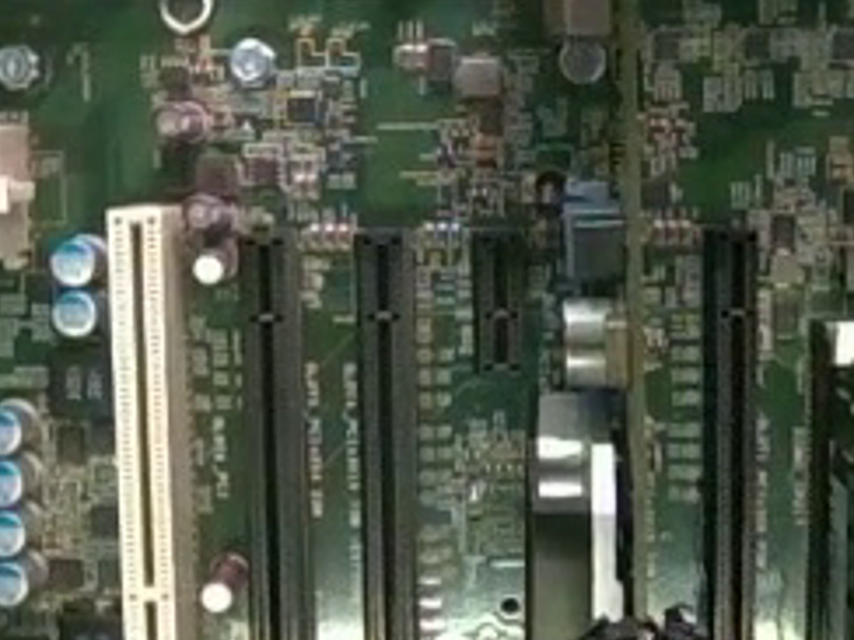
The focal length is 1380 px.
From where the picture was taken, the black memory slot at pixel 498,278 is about twenty-five centimetres away.
